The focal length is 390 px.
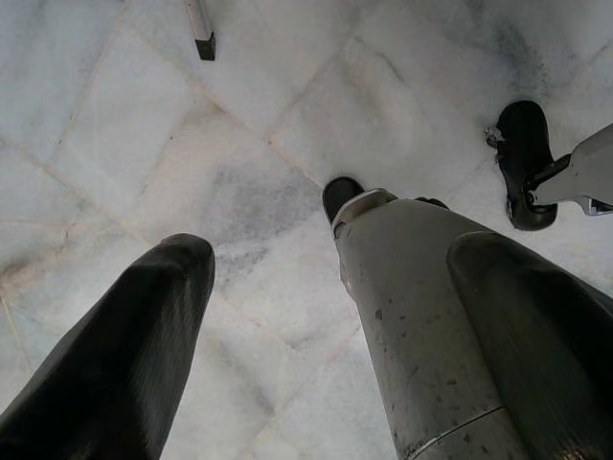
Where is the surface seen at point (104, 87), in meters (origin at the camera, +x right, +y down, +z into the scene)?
(-0.304, -0.212, 0.573)

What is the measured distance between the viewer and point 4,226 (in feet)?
2.055

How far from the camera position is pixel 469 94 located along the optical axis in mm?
560

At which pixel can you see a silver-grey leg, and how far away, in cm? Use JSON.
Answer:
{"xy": [422, 336], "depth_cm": 10.7}

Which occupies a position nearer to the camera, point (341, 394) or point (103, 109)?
point (103, 109)

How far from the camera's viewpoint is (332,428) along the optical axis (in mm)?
694

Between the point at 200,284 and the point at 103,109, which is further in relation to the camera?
the point at 103,109

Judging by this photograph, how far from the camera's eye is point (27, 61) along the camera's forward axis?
0.569 meters

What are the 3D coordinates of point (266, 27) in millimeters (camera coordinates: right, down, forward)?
(-61, -288, 548)

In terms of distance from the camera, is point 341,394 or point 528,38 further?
point 341,394

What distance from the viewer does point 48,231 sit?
0.626 m

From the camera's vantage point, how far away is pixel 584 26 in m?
0.537

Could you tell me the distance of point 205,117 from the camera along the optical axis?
57.8 cm

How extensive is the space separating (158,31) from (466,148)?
48.1 cm

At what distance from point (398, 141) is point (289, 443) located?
0.560 meters

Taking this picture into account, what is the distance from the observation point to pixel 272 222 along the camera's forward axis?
61.3 cm

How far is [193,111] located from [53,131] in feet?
0.730

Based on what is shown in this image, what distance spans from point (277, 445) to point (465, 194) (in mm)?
548
